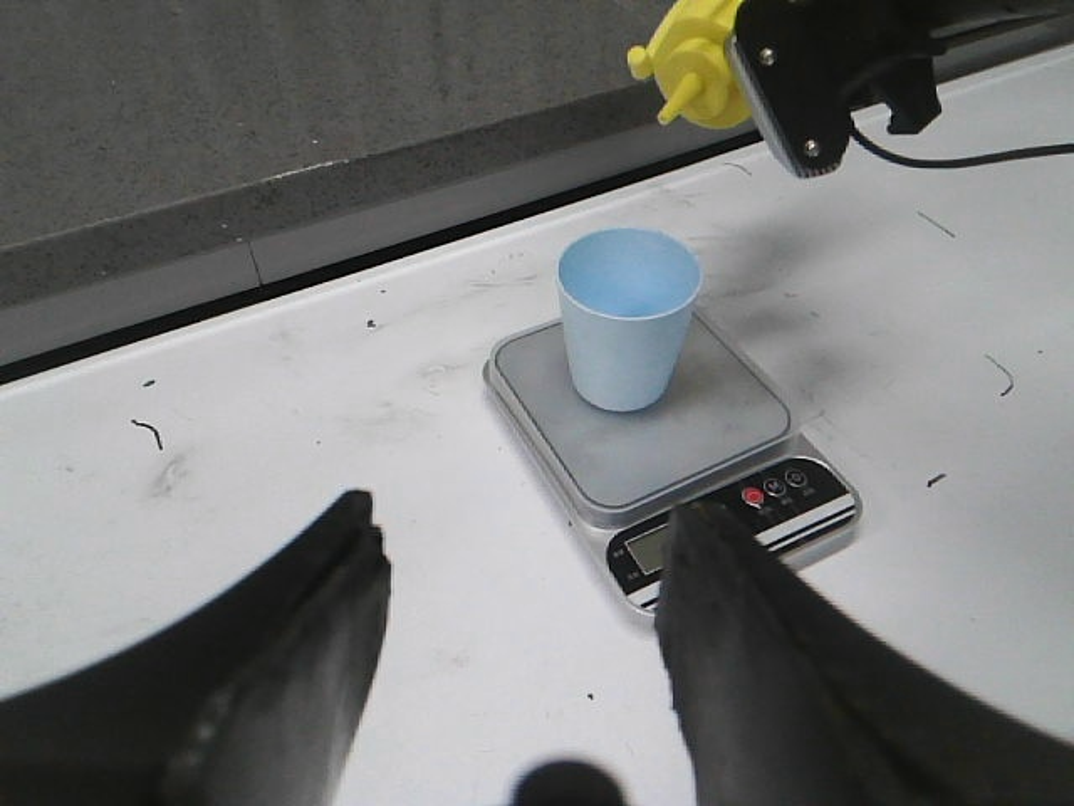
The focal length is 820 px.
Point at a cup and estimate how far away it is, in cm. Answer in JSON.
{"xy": [628, 281], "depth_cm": 46.1}
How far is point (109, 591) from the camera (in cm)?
43.1
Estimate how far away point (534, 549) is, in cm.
44.3
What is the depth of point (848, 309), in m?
0.581
